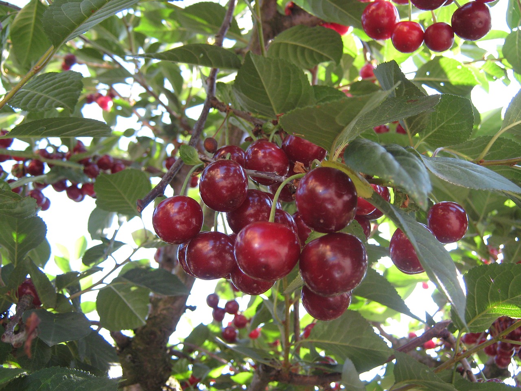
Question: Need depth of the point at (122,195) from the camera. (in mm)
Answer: About 351 mm.

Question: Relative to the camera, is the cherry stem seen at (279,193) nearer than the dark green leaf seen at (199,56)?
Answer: Yep.

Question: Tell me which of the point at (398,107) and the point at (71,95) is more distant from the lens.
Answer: The point at (71,95).

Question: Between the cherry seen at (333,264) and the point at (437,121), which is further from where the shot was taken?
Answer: The point at (437,121).

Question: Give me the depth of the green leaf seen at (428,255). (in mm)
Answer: About 161 mm.

